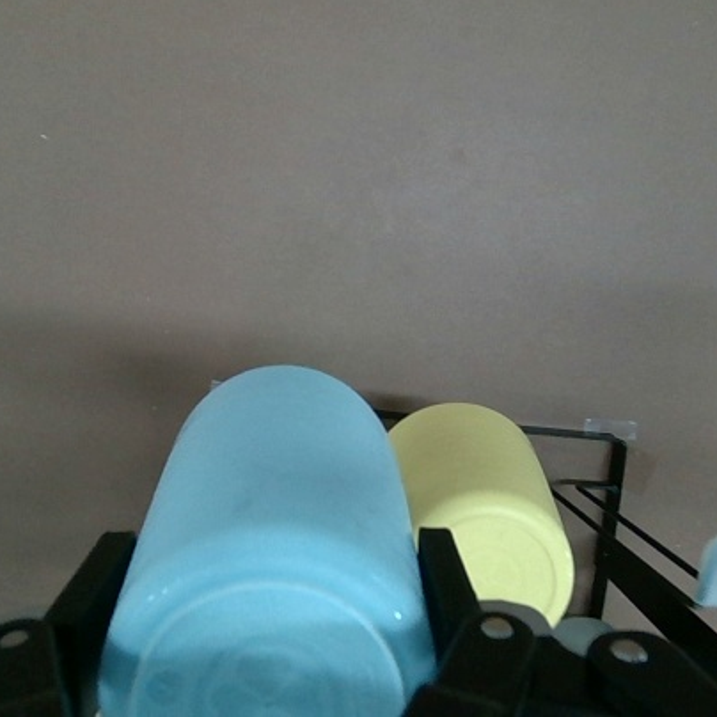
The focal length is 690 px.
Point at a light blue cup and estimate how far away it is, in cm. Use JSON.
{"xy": [272, 556], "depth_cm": 11.9}
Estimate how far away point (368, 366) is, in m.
0.379
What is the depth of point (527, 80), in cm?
37.4
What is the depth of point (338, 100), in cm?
36.8
